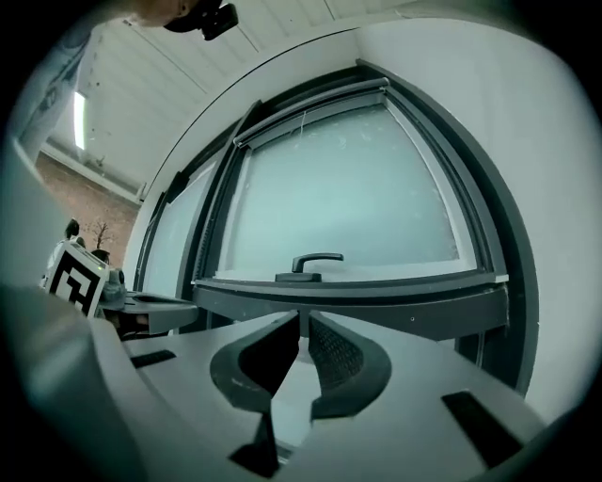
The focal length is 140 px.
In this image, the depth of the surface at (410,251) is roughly 27 cm.
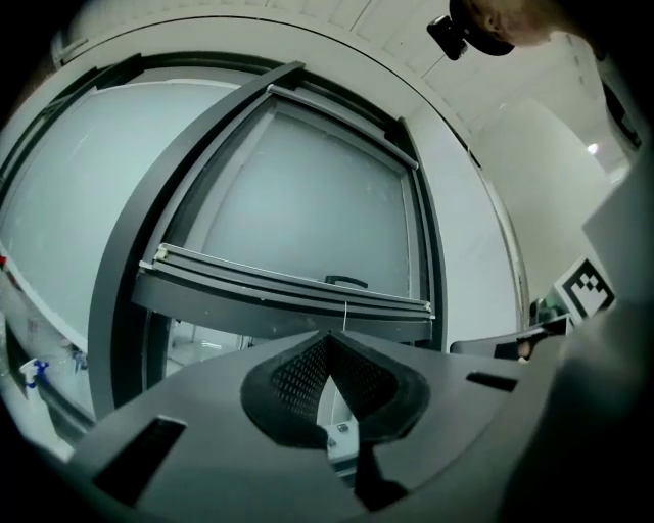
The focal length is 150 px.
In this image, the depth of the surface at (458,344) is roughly 13 cm.
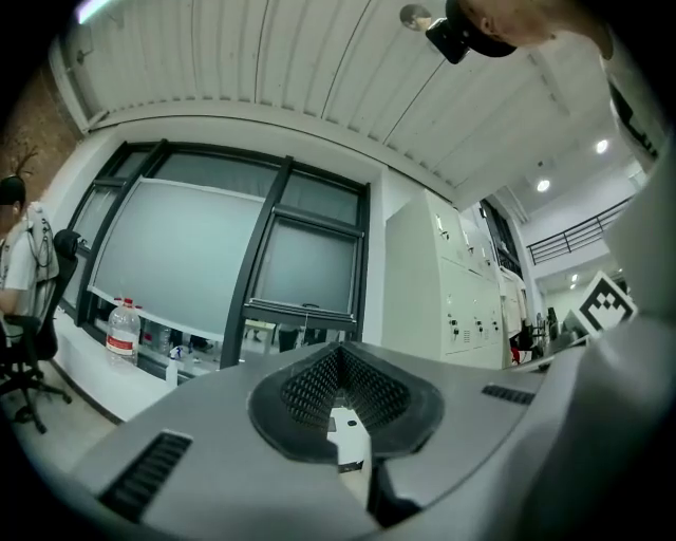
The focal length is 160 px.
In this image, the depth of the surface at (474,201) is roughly 170 cm.
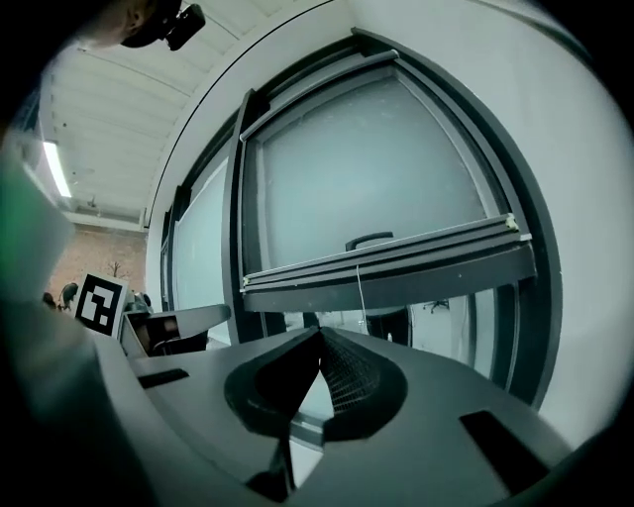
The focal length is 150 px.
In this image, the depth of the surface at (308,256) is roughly 49 cm.
